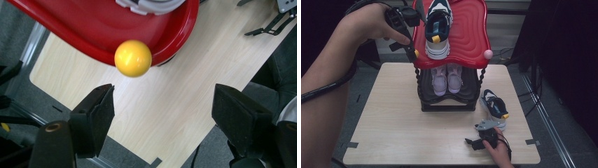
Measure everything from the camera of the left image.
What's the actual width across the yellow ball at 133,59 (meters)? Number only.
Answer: 0.030
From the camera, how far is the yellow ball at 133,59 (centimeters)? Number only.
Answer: 11.6
